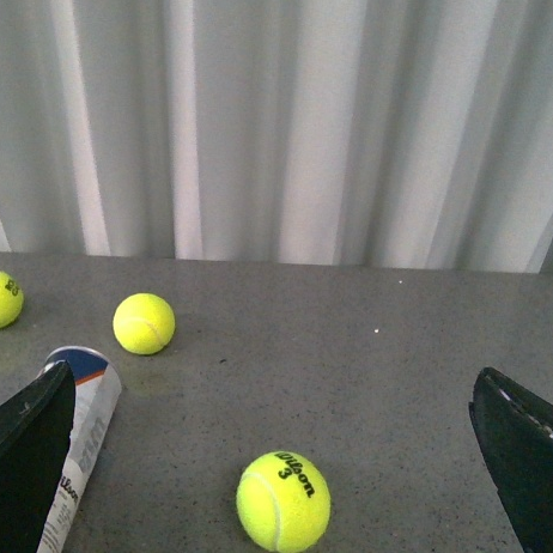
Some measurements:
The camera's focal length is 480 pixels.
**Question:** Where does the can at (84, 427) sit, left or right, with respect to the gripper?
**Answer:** Left

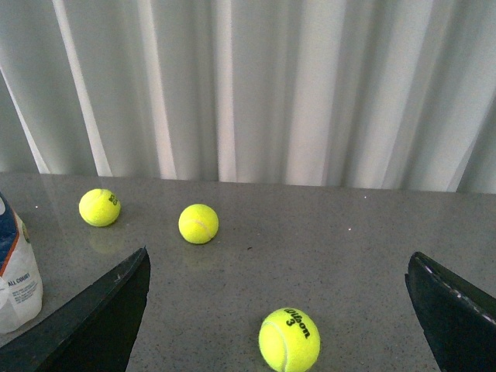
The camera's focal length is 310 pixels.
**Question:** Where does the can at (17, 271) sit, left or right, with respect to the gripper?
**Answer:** Left

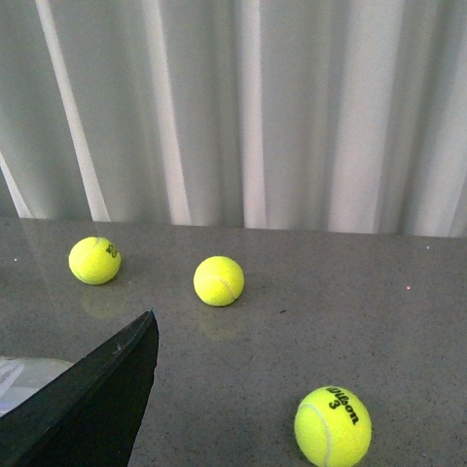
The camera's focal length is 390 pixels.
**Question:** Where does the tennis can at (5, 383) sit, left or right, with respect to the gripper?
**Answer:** Left

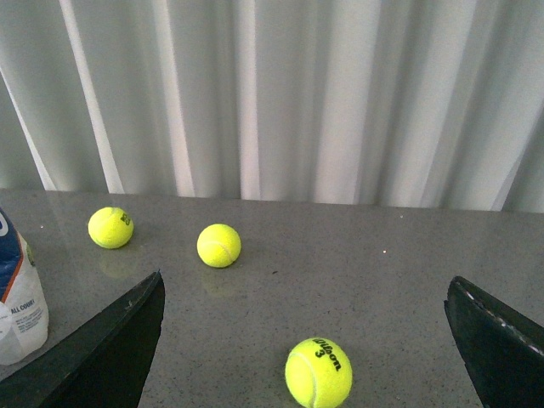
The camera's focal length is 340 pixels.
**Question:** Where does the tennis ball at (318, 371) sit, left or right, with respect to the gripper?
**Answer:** Right

